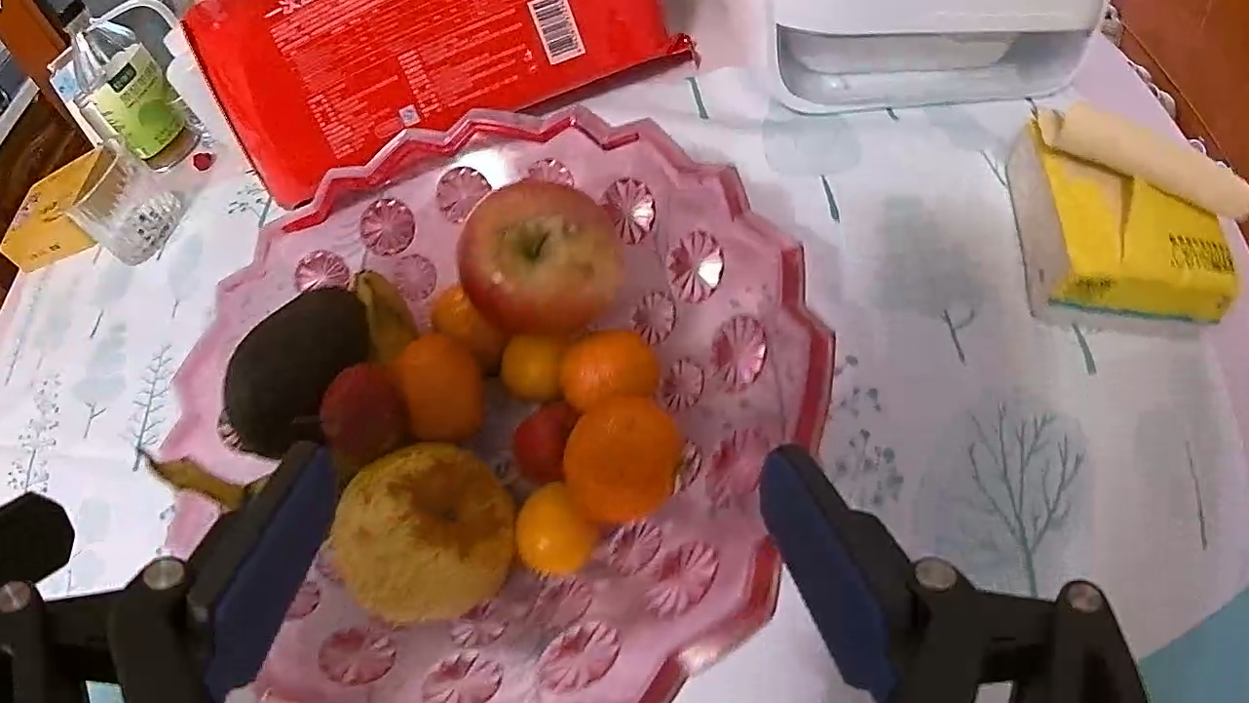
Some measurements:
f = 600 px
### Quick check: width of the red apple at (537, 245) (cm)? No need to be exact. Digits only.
6

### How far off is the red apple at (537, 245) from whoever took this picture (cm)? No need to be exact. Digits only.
22

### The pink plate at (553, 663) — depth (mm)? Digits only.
165

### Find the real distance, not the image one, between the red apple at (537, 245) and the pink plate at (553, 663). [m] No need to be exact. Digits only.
0.15

